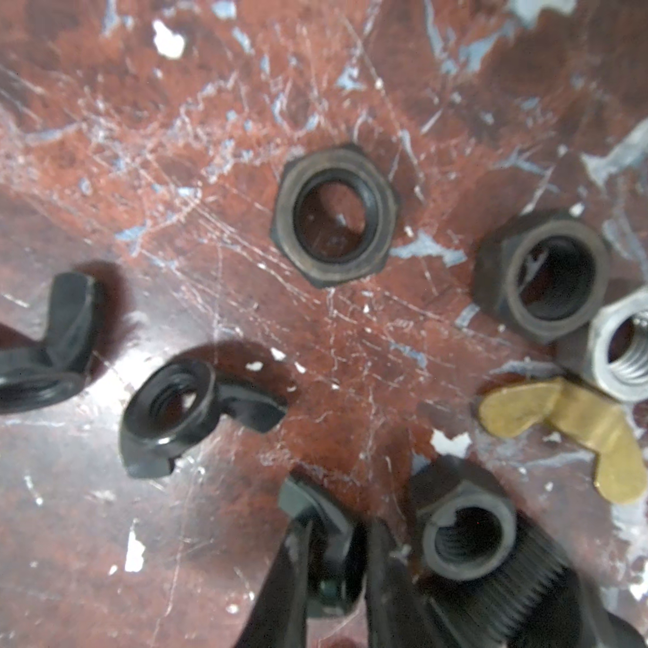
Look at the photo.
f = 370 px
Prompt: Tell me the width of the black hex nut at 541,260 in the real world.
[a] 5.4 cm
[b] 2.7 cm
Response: b

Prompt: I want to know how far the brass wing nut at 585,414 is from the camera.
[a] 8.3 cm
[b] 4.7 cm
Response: a

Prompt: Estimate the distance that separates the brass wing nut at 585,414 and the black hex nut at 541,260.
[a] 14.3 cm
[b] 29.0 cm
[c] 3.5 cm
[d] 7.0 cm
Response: c

